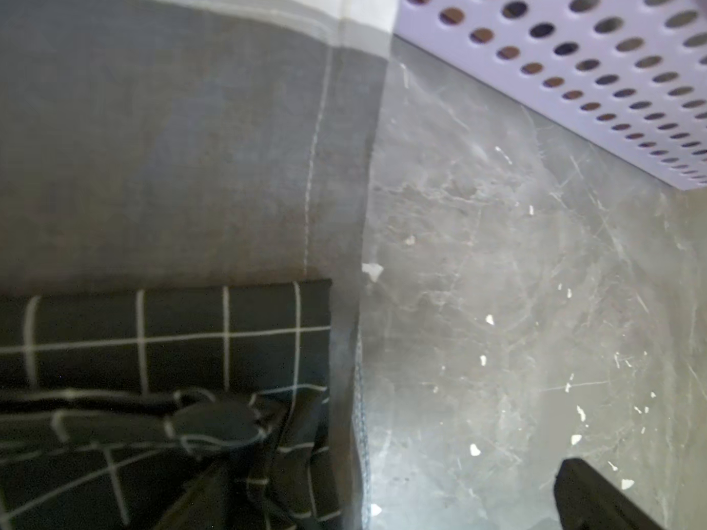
[request] The lilac perforated basket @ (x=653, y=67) is the target. How far do I shift sideways and vertically to align? No need to be exact.
[reply] 101 millimeters right, then 97 millimeters up
[request] lateral/vertical alignment correction for the grey cloth @ (x=126, y=142)
No need to be exact.
[reply] 59 millimeters left, then 79 millimeters up
[request] The lilac perforated basket — how far ahead of the fingertips along the approach axis? No need to be exact.
[reply] ~88 millimeters
